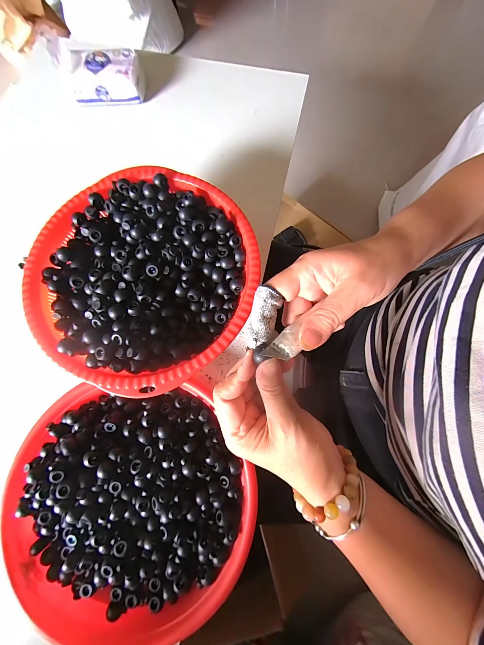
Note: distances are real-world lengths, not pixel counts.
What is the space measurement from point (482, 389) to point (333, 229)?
79.3 centimetres

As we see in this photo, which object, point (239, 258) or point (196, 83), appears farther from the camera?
point (196, 83)

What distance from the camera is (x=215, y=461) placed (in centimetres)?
25.6

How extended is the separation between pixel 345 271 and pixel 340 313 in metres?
0.031

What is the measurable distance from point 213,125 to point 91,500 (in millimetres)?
575

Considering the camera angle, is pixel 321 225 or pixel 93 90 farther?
pixel 321 225

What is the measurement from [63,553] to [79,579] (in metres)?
0.031

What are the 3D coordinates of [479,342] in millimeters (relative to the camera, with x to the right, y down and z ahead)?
(156, 13, 163)

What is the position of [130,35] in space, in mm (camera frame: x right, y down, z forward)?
(-441, -1138, 989)

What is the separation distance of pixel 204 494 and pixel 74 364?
180mm

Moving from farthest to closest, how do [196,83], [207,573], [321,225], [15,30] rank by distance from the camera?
[15,30] > [321,225] > [196,83] > [207,573]

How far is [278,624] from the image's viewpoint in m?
0.475

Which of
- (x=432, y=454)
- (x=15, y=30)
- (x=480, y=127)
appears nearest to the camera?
(x=432, y=454)

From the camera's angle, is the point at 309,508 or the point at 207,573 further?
the point at 207,573

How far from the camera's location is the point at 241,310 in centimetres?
23.9

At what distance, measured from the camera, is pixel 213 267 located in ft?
0.891

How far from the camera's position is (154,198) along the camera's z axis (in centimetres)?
27.7

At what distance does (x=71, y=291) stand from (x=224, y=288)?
0.161 m

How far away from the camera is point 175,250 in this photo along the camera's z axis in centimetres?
26.0

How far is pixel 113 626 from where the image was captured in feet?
0.765

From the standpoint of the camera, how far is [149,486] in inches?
9.77

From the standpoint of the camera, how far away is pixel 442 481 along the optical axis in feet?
0.532

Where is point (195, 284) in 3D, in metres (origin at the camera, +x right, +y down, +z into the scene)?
(-0.051, -0.041, 0.269)
